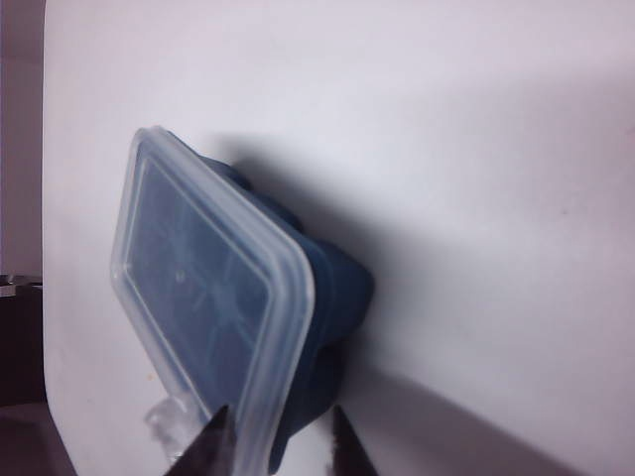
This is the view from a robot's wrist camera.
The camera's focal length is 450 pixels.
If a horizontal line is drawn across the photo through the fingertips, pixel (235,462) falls below it.
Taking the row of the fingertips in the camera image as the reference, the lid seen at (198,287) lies above it.
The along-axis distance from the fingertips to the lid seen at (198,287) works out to 4.8cm.
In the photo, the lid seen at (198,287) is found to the left of the gripper.
